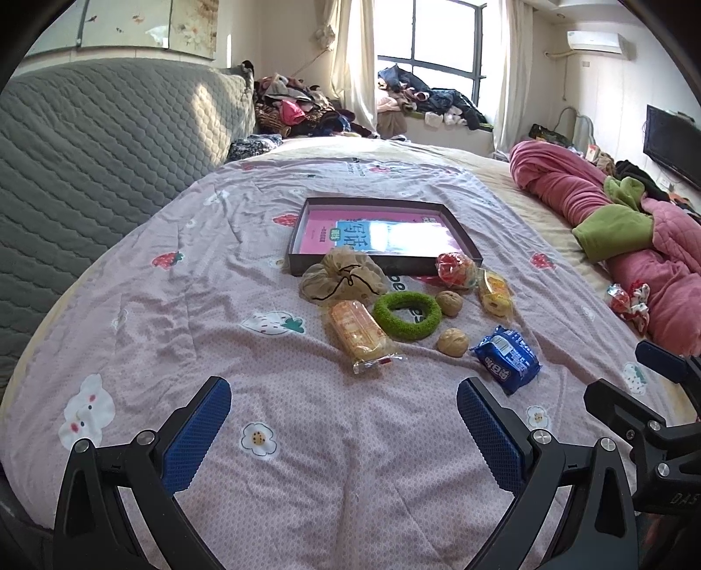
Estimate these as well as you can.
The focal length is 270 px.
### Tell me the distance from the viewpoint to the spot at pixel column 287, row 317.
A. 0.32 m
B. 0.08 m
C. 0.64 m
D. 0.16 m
A

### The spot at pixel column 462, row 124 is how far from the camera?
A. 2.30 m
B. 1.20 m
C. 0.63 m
A

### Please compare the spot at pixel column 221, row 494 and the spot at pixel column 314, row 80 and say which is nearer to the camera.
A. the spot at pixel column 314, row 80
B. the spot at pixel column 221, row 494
B

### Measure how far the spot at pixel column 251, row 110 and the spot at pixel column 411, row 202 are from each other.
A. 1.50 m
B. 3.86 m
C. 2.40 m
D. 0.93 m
A

